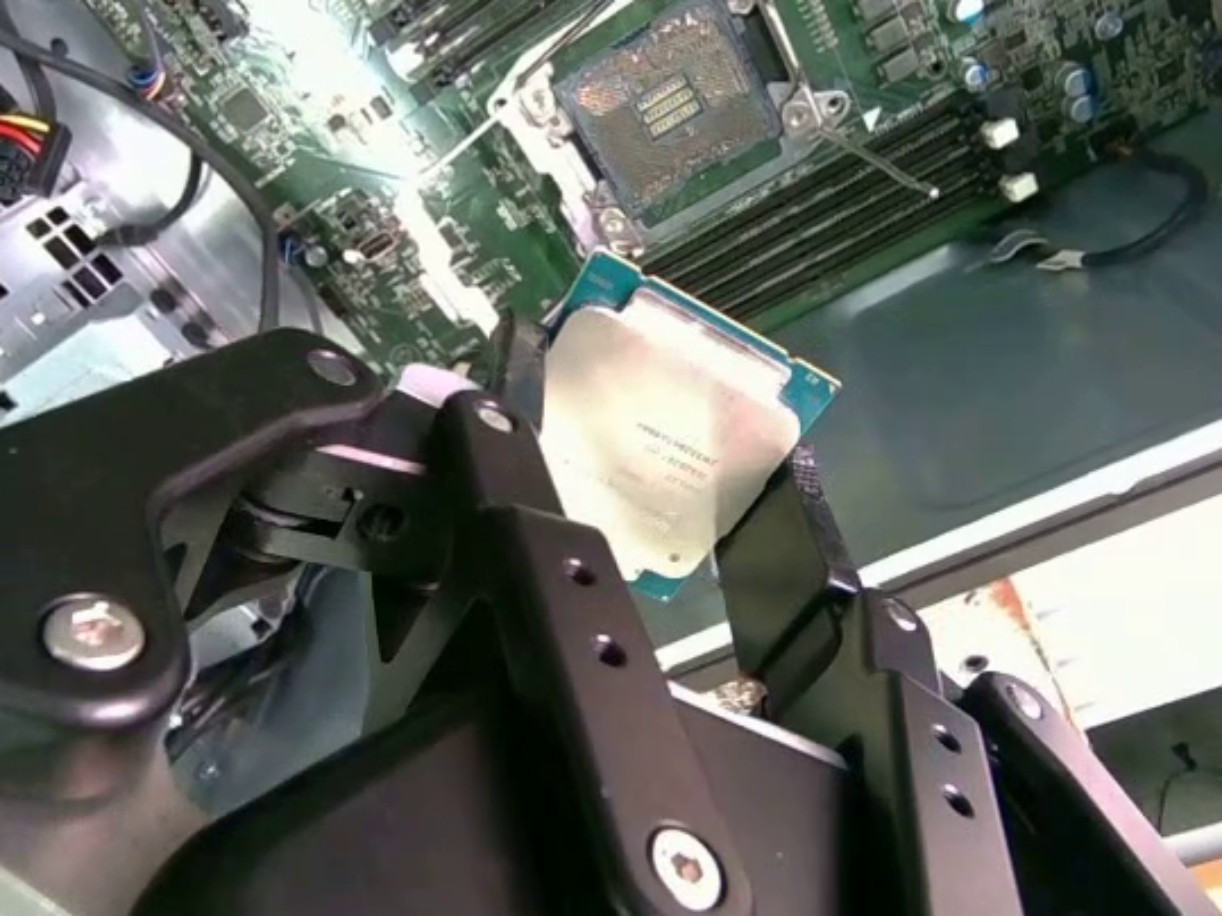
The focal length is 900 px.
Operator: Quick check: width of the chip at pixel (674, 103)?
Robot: 5.9 centimetres
